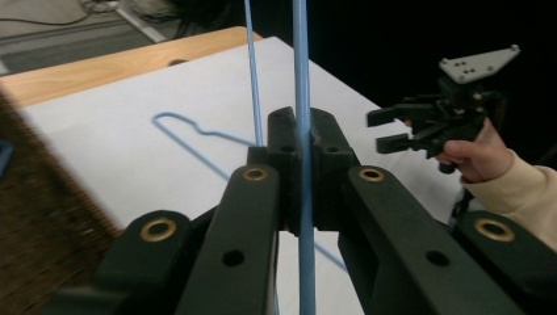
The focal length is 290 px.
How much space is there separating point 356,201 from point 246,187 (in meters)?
0.029

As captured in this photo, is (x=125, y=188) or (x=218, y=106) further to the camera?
(x=218, y=106)

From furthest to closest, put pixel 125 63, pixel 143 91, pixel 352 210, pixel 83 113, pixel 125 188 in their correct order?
pixel 125 63 → pixel 143 91 → pixel 83 113 → pixel 125 188 → pixel 352 210

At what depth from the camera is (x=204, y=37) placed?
0.630 metres

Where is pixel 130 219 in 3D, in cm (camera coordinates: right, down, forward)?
(-15.5, 6.5, 29.7)

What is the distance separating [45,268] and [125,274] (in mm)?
271

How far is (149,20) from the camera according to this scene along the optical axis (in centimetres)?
177.6

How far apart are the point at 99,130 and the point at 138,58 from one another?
214 millimetres

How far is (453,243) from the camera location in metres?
0.056

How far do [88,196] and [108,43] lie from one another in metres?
1.681

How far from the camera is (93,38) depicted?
152.5 cm

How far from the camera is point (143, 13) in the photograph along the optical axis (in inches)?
71.49

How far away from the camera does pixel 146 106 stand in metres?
0.410

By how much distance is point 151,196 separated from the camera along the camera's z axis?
321 mm

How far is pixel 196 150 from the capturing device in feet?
1.255

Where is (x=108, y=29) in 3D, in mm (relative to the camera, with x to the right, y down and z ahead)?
(-973, -734, 1618)

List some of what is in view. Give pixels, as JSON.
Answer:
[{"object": "wire", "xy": [301, 99]}]

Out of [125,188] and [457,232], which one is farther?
[125,188]
